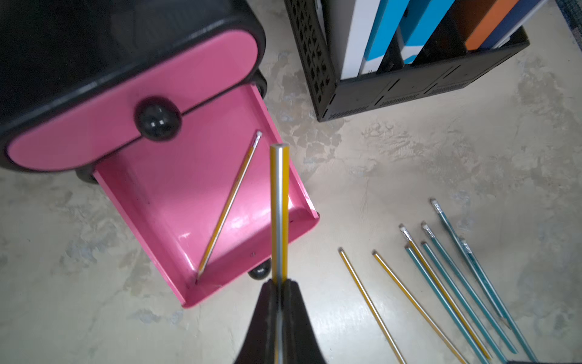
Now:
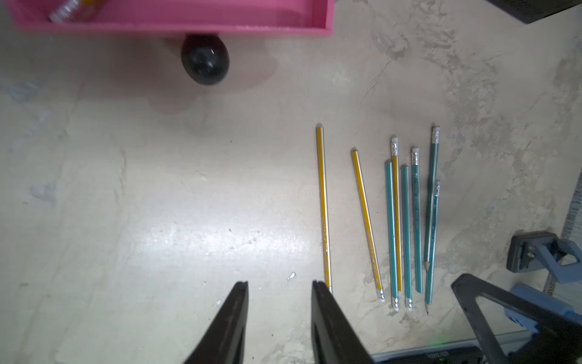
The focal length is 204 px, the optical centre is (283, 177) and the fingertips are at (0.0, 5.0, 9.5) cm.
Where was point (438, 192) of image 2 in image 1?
[468, 249]
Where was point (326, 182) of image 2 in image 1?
[363, 286]
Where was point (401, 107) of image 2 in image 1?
[395, 202]
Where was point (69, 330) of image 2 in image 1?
out of view
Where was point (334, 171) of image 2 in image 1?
[367, 274]
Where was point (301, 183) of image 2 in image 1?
[345, 297]
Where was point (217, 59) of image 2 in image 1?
[266, 265]
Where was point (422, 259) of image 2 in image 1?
[494, 316]
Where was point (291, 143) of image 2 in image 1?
[325, 270]
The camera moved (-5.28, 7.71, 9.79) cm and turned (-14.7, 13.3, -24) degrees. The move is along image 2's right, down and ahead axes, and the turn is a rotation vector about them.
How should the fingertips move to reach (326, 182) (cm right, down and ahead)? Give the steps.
In image 1: (363, 286)
Lens distortion: small, but non-square pixels can throw off triangulation
Depth by eye ≈ 21.5 cm
Right of the camera = (x - centre x) · depth / focal length = (326 - 283) · 21.5 / 204 = 4.5 cm
Down from the camera = (y - centre y) · depth / focal length = (182 - 177) · 21.5 / 204 = 0.5 cm
From the fingertips = (right, down, depth) - fingertips = (4.5, 0.5, 21.5) - (0.0, 5.0, 9.5) = (4.5, -4.5, 12.0) cm
Is that point where the fingertips would close? no
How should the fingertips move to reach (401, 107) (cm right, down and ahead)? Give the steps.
In image 1: (395, 202)
Lens distortion: small, but non-square pixels can throw off triangulation
Depth by eye ≈ 22.8 cm
Right of the camera ≈ 13.3 cm
Down from the camera ≈ -7.3 cm
From the fingertips = (right, down, depth) - fingertips = (13.3, -7.3, 22.8) - (0.0, 5.0, 9.5) = (13.3, -12.3, 13.3) cm
Is that point where the fingertips would close? no
